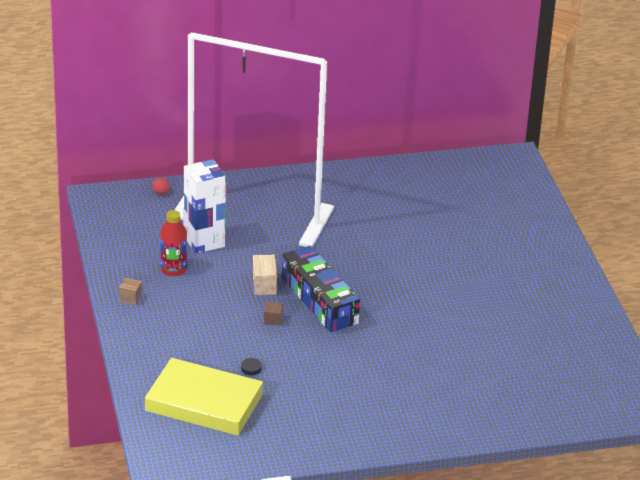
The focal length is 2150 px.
The cap at pixel (x=251, y=366) has a depth from the camera of 4.39 meters.
The camera is separated from the block at pixel (x=264, y=274) by 4.57 meters.
The ball at pixel (x=161, y=186) is at a depth of 4.86 meters.
Between point (x=287, y=18) and the cube at pixel (x=273, y=313), the distance is 0.75 meters.
The cube at pixel (x=273, y=313) has a depth from the camera of 4.50 meters.
The camera sees point (x=287, y=18) at a depth of 4.87 meters.
Point (x=177, y=385) has a depth from the camera of 4.30 meters.
